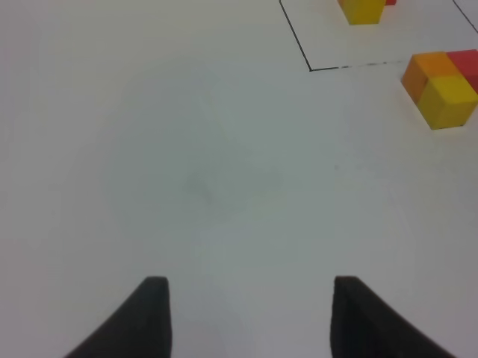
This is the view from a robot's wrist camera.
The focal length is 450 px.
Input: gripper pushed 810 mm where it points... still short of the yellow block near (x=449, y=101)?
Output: Nope.
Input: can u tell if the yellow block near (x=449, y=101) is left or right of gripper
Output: Looks like right.
